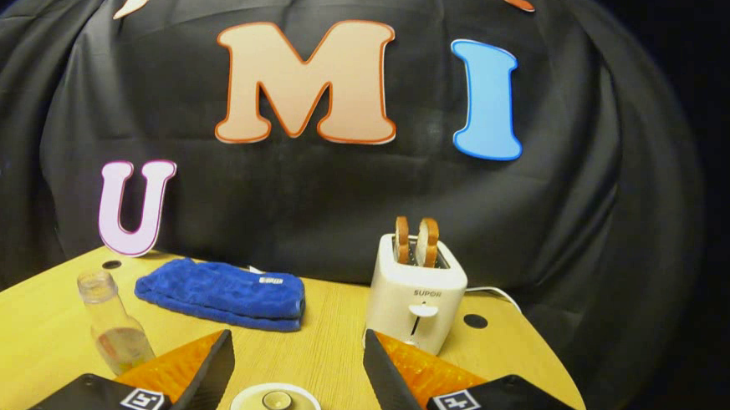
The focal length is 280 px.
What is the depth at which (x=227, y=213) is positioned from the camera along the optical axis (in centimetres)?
58.4

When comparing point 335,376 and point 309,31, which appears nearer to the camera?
point 335,376

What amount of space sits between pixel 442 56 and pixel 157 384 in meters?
0.69

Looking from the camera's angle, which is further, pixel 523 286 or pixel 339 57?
pixel 523 286

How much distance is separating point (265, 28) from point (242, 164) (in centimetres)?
37.4

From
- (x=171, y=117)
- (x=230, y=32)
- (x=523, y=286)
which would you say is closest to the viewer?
(x=230, y=32)

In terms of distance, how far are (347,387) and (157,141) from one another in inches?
28.27

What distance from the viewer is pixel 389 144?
1.809ft

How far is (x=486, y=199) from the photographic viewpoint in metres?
0.55

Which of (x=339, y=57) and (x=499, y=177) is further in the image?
(x=499, y=177)

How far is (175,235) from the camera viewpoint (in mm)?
592

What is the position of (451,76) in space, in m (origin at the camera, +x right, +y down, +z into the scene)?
(0.207, -0.318, 0.510)

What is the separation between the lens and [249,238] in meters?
0.60

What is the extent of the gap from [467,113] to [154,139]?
0.74m

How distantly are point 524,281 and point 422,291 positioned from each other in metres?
0.42

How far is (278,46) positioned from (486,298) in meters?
0.81

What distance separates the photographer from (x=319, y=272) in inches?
24.05

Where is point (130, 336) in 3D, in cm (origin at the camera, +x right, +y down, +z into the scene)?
(-20.4, 13.6, 14.3)

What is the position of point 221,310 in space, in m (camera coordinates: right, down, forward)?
(-0.247, 0.213, 0.391)

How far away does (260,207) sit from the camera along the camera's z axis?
584 millimetres

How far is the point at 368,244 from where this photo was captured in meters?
0.59

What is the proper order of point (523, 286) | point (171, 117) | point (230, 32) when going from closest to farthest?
point (230, 32)
point (171, 117)
point (523, 286)

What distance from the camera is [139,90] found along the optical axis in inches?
17.42
